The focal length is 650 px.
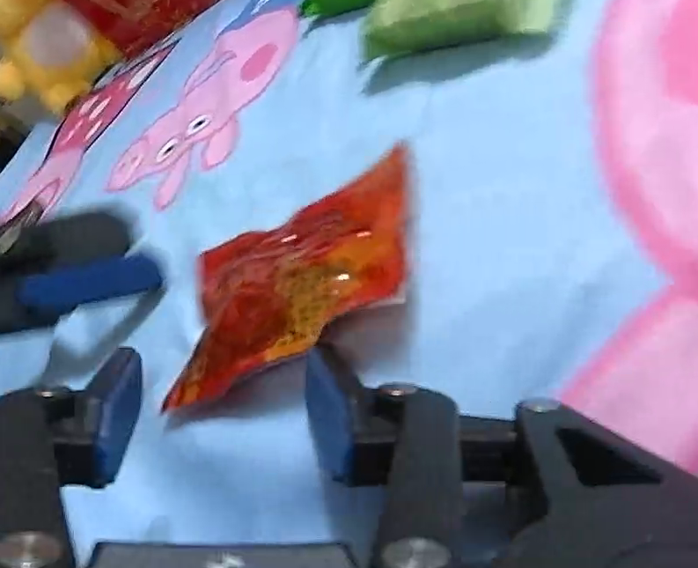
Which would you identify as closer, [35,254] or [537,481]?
[537,481]

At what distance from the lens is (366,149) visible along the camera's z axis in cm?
22.3

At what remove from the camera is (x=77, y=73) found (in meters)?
0.673

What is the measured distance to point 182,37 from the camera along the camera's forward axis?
0.558 meters

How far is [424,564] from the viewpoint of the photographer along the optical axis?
60mm

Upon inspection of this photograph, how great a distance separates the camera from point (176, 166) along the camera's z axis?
0.339m

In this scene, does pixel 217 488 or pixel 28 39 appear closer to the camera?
pixel 217 488

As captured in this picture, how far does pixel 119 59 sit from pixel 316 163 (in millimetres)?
562

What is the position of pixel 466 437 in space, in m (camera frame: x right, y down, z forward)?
(0.018, 0.023, 0.097)

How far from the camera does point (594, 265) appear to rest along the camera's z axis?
13.7 cm

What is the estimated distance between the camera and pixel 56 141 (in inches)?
24.88

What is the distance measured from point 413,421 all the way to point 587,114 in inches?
4.17

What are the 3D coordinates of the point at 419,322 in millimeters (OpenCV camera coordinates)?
(17, 10, 162)

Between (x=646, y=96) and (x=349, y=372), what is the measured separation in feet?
0.329

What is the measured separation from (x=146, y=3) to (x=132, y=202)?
34.5cm

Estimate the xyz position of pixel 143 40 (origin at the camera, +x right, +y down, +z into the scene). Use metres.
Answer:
(-0.213, -0.257, 0.636)

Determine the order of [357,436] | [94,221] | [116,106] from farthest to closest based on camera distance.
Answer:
[116,106] > [94,221] > [357,436]

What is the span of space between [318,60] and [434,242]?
0.159 meters

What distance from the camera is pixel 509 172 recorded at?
0.170 meters

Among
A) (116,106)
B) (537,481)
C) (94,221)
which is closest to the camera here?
(537,481)

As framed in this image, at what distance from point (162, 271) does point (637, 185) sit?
0.192 meters

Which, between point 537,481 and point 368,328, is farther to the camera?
point 368,328

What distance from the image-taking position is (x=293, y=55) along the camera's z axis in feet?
1.064
